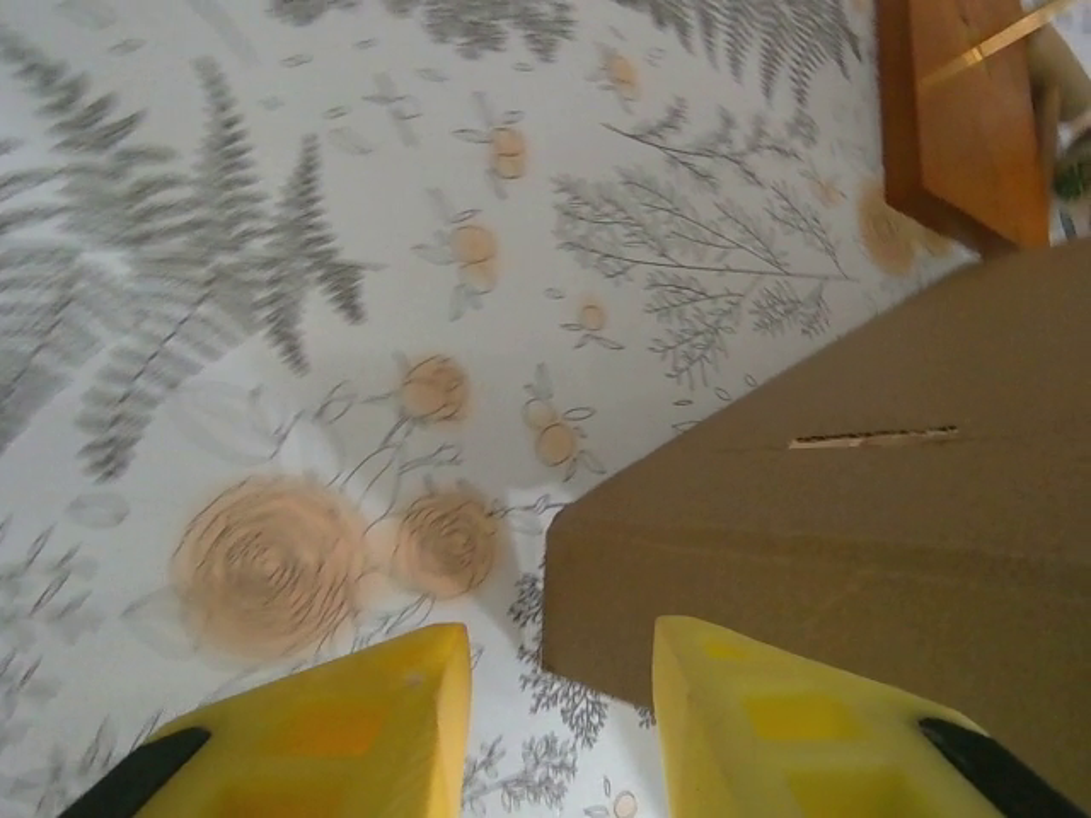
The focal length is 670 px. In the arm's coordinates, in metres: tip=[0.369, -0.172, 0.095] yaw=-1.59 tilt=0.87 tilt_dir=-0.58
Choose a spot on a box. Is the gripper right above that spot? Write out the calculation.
Box: pixel (854, 513)
Where the gripper would land: (389, 625)
Offset right in the picture: about 0.054 m
Offset up in the picture: about 0.021 m
Picture right, in the arm's axes = (cos(yaw), sin(yaw)) = (cos(-1.59), sin(-1.59)) = (-0.019, -1.000)
Picture up, in the arm's axes = (-sin(yaw), cos(yaw)) = (1.000, -0.019)
Move = offset right * picture right + offset up * picture up = 0.054 * (-0.019, -1.000) + 0.021 * (1.000, -0.019) = (0.020, -0.054) m
New position = tip + move = (0.369, -0.172) + (0.020, -0.054) = (0.389, -0.226) m
Length of the move = sqrt(0.020^2 + (-0.054)^2) = 0.058 m
Lined up (within 0.02 m)? 0.058 >= 0.02, so no
